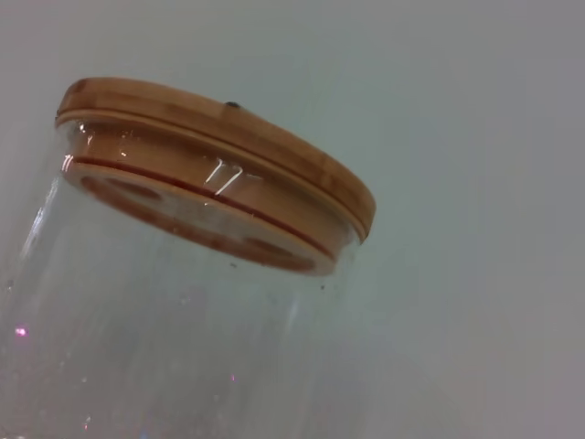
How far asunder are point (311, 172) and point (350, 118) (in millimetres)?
220

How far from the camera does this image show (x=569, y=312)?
34.0 centimetres

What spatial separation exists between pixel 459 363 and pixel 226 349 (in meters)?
0.145

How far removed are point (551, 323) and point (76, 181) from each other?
28.1 centimetres

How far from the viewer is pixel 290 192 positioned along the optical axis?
0.679 ft

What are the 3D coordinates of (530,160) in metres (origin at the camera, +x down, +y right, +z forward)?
(-0.041, 0.155, 0.372)

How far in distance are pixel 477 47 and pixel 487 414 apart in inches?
9.90

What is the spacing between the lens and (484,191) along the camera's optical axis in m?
0.374

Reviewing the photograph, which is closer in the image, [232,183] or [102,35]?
[232,183]

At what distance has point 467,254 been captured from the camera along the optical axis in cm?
36.4

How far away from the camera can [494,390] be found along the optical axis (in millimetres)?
338

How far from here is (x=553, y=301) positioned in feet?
1.129

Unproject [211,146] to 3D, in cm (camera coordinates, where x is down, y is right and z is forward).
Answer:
(-2.6, -3.0, 19.2)

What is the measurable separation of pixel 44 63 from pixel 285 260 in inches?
6.95

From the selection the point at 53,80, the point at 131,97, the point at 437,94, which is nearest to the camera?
the point at 131,97

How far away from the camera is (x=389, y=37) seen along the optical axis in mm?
419

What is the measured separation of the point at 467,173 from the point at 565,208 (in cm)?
6.5

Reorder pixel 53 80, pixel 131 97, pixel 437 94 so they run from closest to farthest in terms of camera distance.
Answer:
pixel 131 97, pixel 53 80, pixel 437 94

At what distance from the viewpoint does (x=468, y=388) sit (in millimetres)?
342

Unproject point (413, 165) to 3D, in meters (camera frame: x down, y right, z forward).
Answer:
(-0.039, 0.081, 0.391)

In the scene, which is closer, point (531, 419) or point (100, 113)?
point (100, 113)

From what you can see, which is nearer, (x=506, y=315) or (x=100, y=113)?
(x=100, y=113)

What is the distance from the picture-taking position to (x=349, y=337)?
0.367 m
